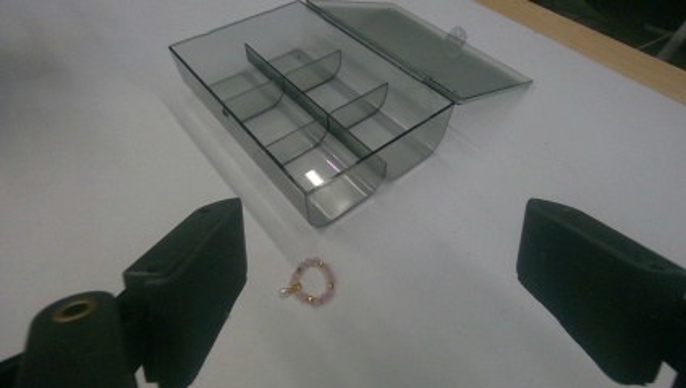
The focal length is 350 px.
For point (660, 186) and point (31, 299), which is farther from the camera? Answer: Looks like point (660, 186).
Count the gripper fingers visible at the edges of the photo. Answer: Two
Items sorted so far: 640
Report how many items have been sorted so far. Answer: 640 items
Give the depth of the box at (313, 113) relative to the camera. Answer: That's 27.4 centimetres.
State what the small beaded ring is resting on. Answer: The small beaded ring is resting on the white table.
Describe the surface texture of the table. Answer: The tabletop looks smooth and plain, with no printed pattern.
